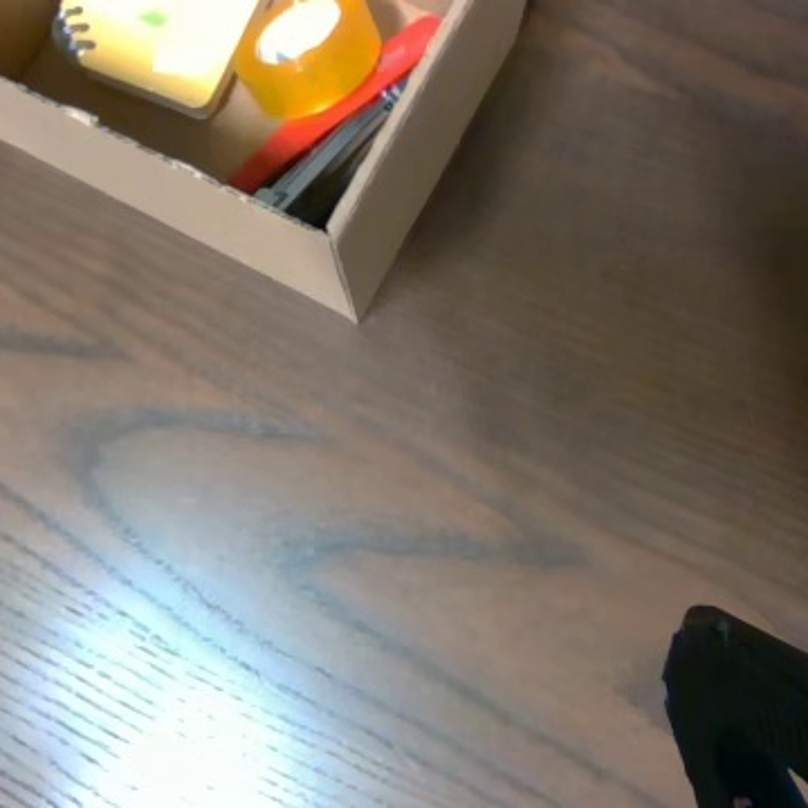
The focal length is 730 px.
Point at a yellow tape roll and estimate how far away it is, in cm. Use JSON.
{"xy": [306, 57], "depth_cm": 26.1}
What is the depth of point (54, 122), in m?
0.223
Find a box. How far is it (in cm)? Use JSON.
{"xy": [61, 108], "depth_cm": 20.3}
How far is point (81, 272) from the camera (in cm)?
30.6
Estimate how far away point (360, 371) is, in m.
0.286
